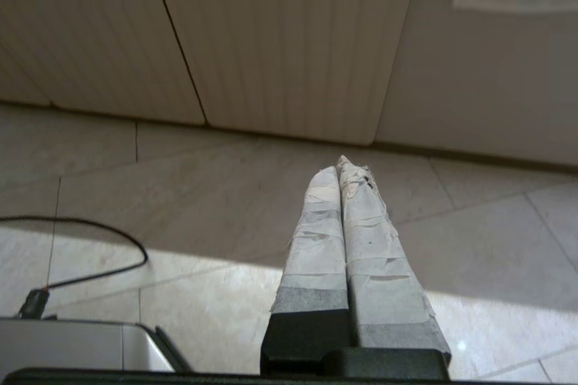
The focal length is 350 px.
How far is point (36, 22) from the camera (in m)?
0.686
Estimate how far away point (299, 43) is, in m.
0.641
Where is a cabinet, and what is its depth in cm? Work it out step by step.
Position in the image: (288, 64)
Edges: (191, 72), (390, 72)
Apparent span = 390 - 191 = 199 px
Physical span ≈ 41.9 cm
Depth = focal length * physical span / apparent span = 350 * 41.9 / 199 = 73.7 cm
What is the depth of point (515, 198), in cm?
87.0
